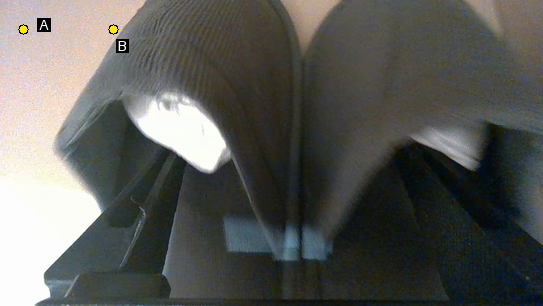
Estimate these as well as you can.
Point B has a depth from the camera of 15 centimeters.
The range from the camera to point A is 16 centimeters.
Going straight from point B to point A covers 5 centimeters.
